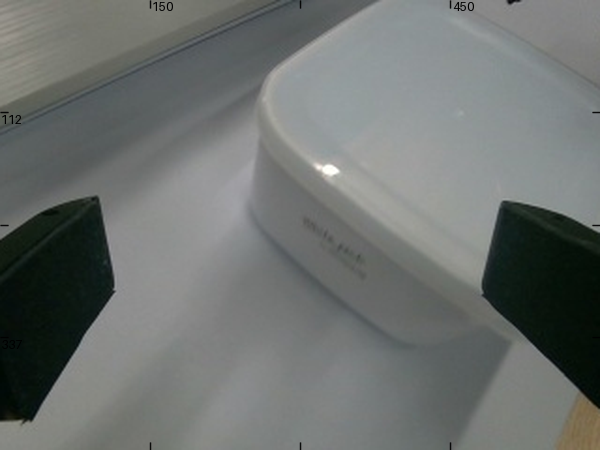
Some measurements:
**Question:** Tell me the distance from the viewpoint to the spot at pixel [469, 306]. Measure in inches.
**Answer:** I'd estimate 4.5 inches.

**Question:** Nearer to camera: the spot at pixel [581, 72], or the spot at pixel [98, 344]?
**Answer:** The closer one is the spot at pixel [98, 344].

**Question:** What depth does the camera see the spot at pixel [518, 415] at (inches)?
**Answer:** The depth is 6.4 inches.

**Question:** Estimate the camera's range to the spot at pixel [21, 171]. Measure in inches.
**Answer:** It's roughly 6.6 inches from the lens.

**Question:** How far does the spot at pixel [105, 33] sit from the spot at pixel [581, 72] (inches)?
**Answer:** It comes to 12.5 inches.

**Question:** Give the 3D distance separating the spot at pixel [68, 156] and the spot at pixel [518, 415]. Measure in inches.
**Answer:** ~8.5 inches

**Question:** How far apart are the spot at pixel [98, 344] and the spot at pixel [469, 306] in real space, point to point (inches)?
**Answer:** About 4.8 inches.

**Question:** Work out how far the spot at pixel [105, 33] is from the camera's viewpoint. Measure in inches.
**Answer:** Approximately 7.8 inches.

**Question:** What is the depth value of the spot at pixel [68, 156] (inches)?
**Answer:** About 6.9 inches.

